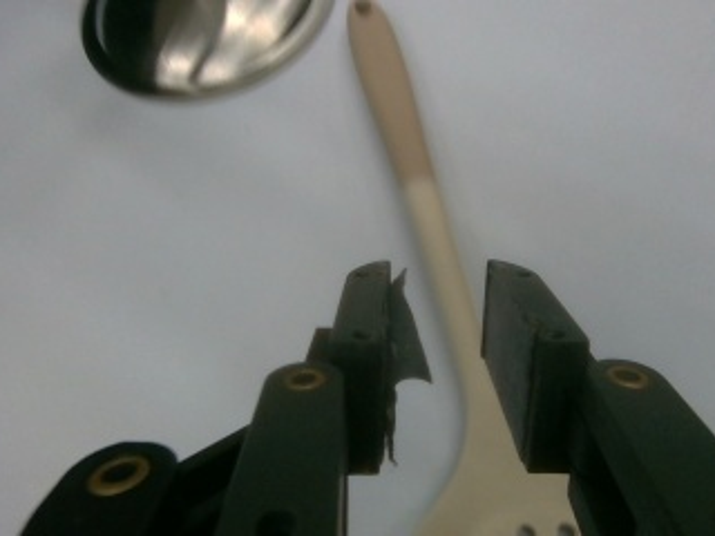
Of the surface at 439,358 and the surface at 211,184, which has the smaller depth?
The surface at 439,358.
Please report the distance between the lens and the surface at 510,108. Use inches.
9 inches.
how far away is the surface at 21,454 from the camera in this shot
Use inches.
9 inches.
